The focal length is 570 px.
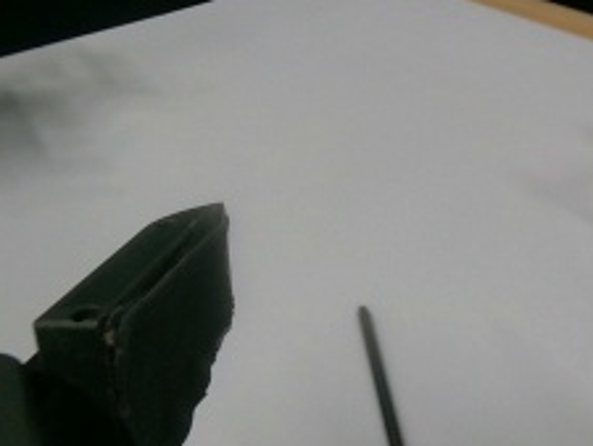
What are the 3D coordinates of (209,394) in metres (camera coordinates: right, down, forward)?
(-0.036, 0.074, 0.259)

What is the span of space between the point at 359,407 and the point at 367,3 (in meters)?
0.471

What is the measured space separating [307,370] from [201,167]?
18.5 centimetres

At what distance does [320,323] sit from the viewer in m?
0.278

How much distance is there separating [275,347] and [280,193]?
11.8 centimetres

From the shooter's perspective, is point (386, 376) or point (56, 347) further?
point (386, 376)

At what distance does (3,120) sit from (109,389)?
1.561 ft

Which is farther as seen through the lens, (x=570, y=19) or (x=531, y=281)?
(x=570, y=19)

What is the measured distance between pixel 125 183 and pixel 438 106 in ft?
0.736

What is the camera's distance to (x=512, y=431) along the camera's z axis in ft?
0.715

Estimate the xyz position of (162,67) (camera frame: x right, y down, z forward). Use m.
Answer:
(-0.116, -0.138, 0.530)

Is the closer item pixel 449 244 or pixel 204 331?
pixel 204 331

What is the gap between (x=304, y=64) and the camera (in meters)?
0.500

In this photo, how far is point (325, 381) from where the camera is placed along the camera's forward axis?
25.3 centimetres

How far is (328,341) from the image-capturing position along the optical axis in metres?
0.269

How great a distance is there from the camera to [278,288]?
0.984 ft

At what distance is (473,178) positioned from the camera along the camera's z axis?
13.61 inches

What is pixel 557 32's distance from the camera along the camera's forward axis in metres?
0.489

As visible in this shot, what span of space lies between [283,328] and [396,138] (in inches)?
6.79

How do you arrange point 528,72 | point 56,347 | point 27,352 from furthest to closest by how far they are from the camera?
point 528,72 → point 27,352 → point 56,347

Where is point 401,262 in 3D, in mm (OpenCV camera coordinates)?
(56, 21, 300)

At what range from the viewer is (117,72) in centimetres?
53.1

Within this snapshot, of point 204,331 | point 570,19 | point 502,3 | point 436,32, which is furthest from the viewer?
point 502,3
